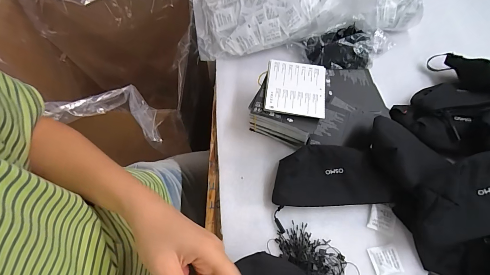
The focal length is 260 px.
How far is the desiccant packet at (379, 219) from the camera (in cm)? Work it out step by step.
Endpoints: (386, 204), (379, 232)
Real size ~ 4.4 cm
Size in the image = sqrt((386 - 379)**2 + (232 - 204)**2) = 29 px
Depth = focal length * real size / size in the image = 260 * 4.4 / 29 = 39.4 cm
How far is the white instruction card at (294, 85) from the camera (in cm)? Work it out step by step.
Endpoints: (265, 89), (325, 89)
Real size ~ 9.4 cm
Size in the image = 325 - 265 = 60 px
Depth = focal length * real size / size in the image = 260 * 9.4 / 60 = 40.7 cm
